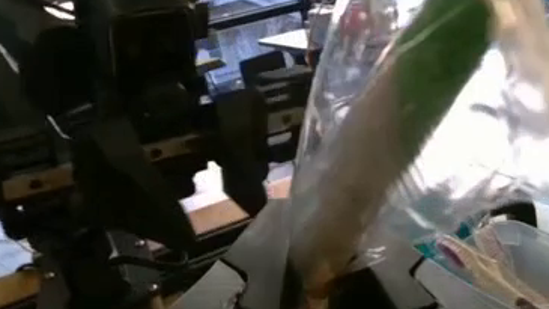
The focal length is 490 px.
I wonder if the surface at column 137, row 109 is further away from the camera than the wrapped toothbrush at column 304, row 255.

yes

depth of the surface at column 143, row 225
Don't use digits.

twenty-three centimetres

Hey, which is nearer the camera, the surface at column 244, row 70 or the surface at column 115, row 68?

the surface at column 115, row 68

